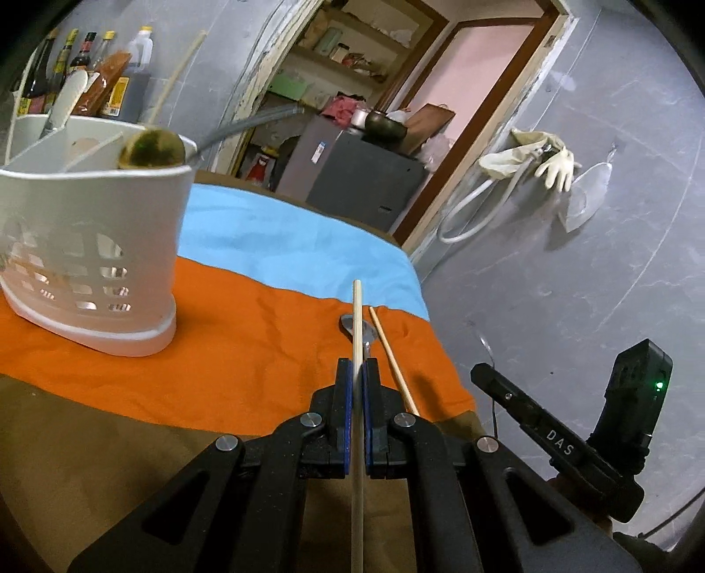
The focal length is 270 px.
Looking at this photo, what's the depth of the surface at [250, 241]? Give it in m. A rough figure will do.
roughly 0.28 m

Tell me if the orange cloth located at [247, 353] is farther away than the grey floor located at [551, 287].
no

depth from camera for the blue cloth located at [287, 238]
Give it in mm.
roughly 313 mm

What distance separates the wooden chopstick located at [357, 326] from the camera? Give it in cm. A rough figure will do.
roughly 14 cm

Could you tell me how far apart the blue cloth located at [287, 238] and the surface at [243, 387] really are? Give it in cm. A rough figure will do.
roughly 20 cm

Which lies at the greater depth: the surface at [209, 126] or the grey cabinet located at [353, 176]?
the grey cabinet located at [353, 176]

